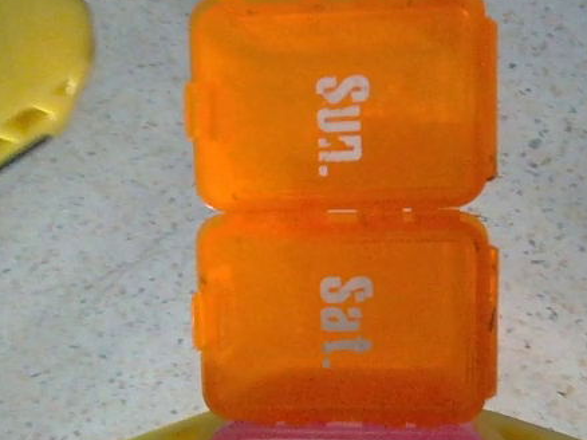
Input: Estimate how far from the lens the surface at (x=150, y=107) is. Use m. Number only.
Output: 0.336
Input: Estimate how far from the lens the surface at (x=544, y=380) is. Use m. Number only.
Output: 0.192
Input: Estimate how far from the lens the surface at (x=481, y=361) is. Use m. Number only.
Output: 0.068
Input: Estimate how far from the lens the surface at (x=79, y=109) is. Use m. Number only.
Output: 0.369
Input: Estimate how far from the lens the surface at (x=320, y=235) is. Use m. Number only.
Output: 0.070
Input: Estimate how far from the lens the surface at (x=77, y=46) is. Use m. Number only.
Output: 0.127
